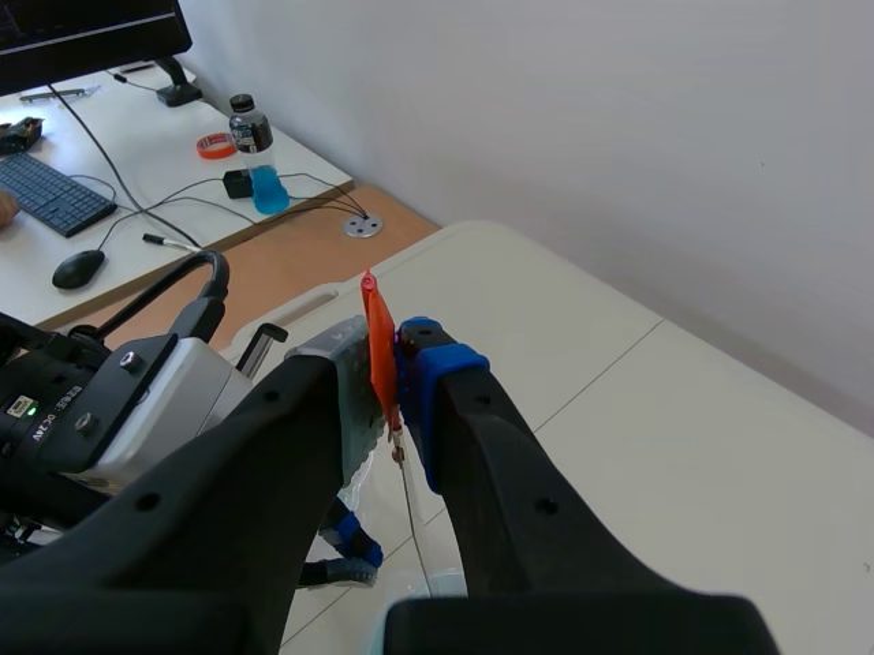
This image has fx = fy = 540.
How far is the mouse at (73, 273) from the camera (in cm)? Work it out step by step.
Physical span ≈ 9.6 cm
Edges: (59, 288), (98, 249)
Span in the image = sqrt((98 - 59)^2 + (288 - 249)^2) = 55 px
Distance from the camera = focal length * physical span / span in the image = 540 * 9.6 / 55 = 94.3 cm
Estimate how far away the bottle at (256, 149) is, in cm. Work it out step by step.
Physical span ≈ 22.8 cm
Edges: (239, 94), (277, 212)
Span in the image = sqrt((277 - 239)^2 + (212 - 94)^2) = 124 px
Distance from the camera = focal length * physical span / span in the image = 540 * 22.8 / 124 = 99.3 cm
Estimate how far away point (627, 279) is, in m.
0.749
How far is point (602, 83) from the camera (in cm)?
62.1
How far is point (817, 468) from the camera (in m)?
0.433
